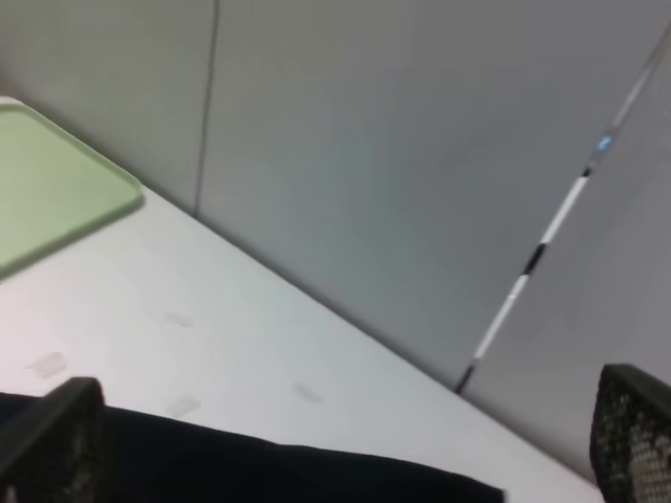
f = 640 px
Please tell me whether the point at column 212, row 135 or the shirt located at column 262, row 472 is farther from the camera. the point at column 212, row 135
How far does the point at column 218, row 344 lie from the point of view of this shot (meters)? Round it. 0.67 meters
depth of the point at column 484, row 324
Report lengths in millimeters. 652 millimeters
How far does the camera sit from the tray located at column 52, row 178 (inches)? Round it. 31 inches
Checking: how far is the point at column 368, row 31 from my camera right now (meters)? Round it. 0.56 meters
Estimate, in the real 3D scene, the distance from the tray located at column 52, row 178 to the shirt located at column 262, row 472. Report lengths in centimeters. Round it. 47 centimeters
